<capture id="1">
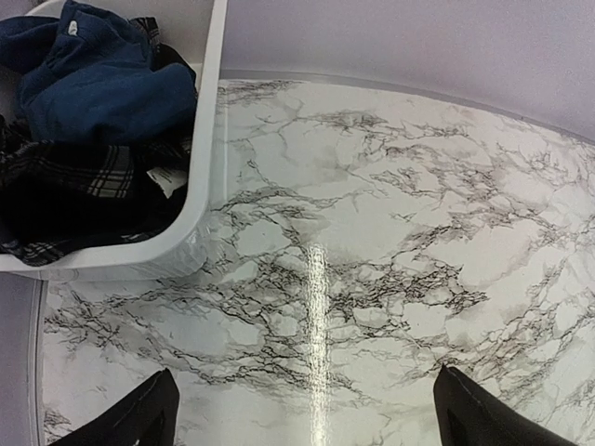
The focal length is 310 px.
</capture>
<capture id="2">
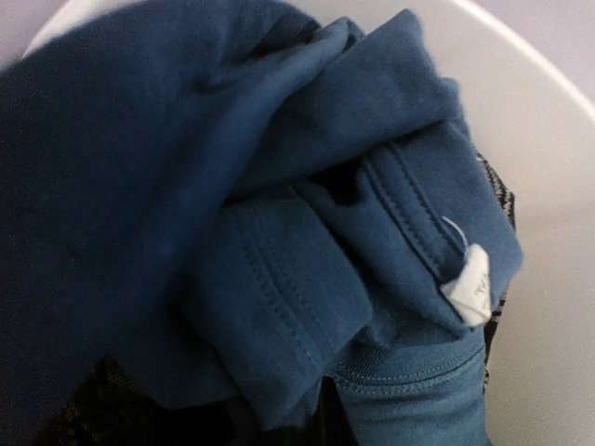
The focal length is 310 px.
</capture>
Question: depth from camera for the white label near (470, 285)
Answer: 63 millimeters

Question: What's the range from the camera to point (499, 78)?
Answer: 112 millimeters

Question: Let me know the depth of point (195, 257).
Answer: 72 millimeters

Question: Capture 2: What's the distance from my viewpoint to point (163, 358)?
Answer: 76 millimeters

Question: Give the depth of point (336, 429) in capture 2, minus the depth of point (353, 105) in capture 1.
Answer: -360 millimeters

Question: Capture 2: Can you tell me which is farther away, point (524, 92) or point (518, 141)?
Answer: point (518, 141)

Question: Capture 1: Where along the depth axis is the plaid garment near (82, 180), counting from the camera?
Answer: 174 millimeters

